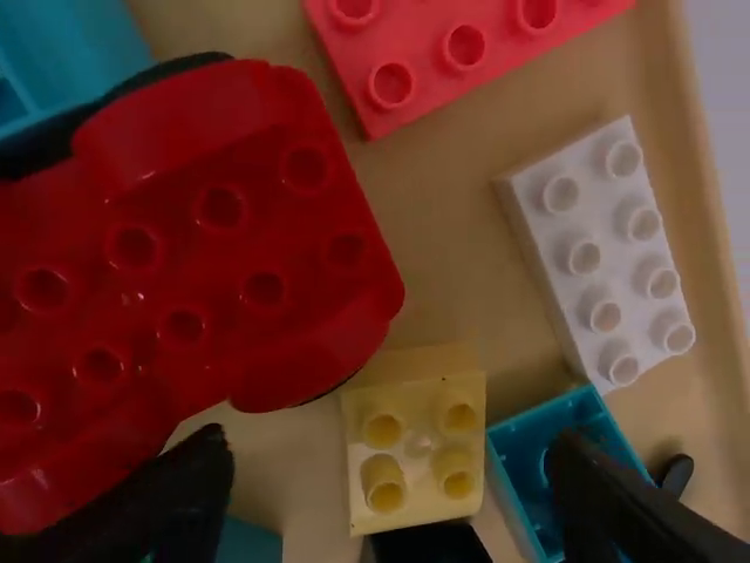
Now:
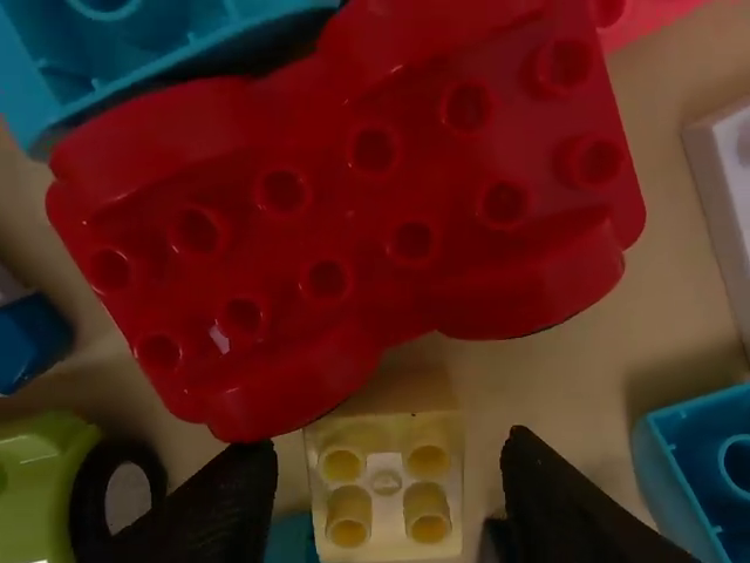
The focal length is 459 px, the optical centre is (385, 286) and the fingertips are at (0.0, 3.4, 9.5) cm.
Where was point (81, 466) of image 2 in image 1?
out of view
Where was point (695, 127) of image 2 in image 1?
[498, 179]
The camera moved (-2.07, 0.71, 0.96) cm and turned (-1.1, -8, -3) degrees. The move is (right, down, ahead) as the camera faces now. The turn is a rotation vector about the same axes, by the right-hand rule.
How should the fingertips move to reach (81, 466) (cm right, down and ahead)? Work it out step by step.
Match in image 1: out of view, so can't triangulate
Depth: about 9.4 cm
Right of the camera = (x - centre x) * depth / focal length = (81 - 385) * 9.4 / 459 = -6.2 cm
Down from the camera = (y - centre y) * depth / focal length = (466 - 286) * 9.4 / 459 = 3.7 cm
From the fingertips = (right, down, depth) - fingertips = (-6.2, 3.7, 9.4) - (0.0, 3.4, 9.5) = (-6.2, 0.3, -0.1) cm
Between the fingers? no
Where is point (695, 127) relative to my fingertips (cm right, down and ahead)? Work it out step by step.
Match in image 1: (498, 179)
Lens distortion: small
With the camera's turn undone = (498, 179) rotated by (1.1, 8, 3) degrees = (576, 173)
Disparity in x = 576 - 695 = -119 px
Pixels from centre = 576 - 385 = 191 px
Depth = (focal length * move right - pixels from centre * move ahead) / disparity = (459 * (-2.07) - 191 * 0.96) / (-119) = (-950.13 - 183.36) / (-119) = -1133.49 / (-119) = 9.5 cm
Right of the camera = (x - centre x) * depth / focal length = (695 - 385) * 9.5 / 459 = 6.4 cm
Down from the camera = (y - centre y) * depth / focal length = (127 - 286) * 9.5 / 459 = -3.3 cm
From the fingertips = (right, down, depth) - fingertips = (6.4, -3.3, 9.5) - (0.0, 3.4, 9.5) = (6.4, -6.7, 0.0) cm
Between the fingers? no
